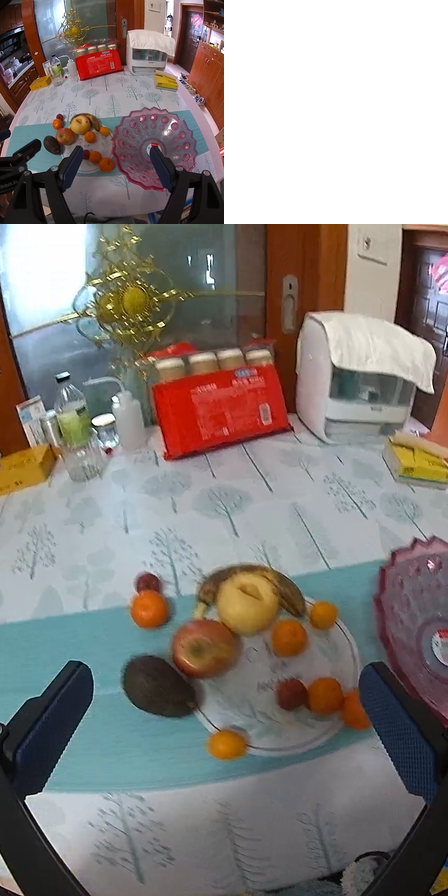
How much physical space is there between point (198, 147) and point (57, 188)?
1.510 ft

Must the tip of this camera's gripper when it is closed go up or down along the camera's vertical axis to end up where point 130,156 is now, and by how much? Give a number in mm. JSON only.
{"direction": "down", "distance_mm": 89}

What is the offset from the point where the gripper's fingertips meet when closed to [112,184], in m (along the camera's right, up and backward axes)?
(-0.007, -0.168, -0.130)

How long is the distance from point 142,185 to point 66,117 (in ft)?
1.305

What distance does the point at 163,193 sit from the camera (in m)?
0.215

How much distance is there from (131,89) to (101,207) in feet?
1.734

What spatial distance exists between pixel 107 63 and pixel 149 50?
0.875 ft

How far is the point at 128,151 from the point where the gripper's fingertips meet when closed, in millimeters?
194

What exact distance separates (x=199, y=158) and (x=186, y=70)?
3.092m

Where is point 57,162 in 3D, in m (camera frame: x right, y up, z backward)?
(-0.194, -0.174, -0.307)

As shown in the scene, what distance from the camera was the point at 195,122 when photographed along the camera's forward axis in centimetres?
37.2

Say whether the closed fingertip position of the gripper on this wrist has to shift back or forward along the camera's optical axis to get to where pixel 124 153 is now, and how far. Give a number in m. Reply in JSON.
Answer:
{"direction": "forward", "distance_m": 0.159}

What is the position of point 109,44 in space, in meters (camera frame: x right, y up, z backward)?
(-0.018, 0.439, -0.585)

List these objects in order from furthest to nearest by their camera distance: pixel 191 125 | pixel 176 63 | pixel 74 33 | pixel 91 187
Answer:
pixel 176 63 > pixel 74 33 > pixel 191 125 > pixel 91 187

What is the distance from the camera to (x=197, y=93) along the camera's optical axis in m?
1.594

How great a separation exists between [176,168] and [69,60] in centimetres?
75.9

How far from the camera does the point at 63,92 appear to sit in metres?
0.572

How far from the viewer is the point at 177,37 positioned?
2.029 meters

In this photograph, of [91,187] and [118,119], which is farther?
[118,119]

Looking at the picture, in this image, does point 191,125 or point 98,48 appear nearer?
point 191,125

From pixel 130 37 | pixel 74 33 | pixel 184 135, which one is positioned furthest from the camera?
pixel 74 33

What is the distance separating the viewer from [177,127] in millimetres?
318

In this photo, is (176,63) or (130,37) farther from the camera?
(176,63)

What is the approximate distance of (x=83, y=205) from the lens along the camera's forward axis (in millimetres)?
210

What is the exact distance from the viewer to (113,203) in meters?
0.217

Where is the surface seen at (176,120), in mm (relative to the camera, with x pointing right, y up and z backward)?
(229, -28, -322)

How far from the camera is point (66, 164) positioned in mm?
78
